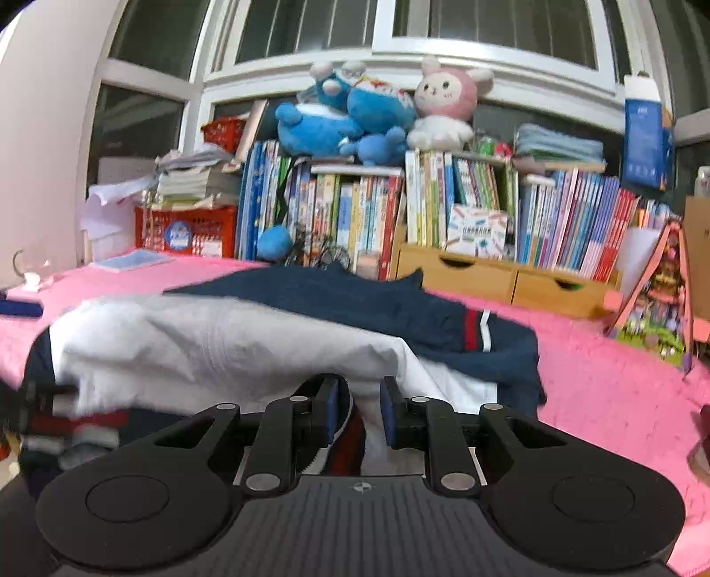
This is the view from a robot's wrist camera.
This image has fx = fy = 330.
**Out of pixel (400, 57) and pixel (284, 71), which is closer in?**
Between pixel (400, 57) and pixel (284, 71), the one more in the foreground is pixel (400, 57).

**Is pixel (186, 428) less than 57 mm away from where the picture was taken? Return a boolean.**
false

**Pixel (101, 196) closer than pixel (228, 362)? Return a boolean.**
false

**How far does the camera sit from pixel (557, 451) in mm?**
The distance from the camera to pixel (557, 451) comes out to 60 mm.

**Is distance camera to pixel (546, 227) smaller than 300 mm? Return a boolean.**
false

